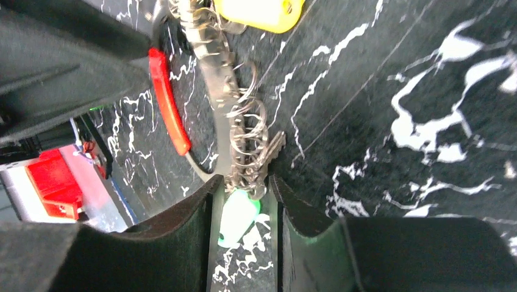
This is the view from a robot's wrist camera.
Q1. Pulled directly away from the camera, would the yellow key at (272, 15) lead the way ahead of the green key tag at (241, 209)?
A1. no

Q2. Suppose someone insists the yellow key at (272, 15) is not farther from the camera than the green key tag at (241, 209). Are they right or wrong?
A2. right

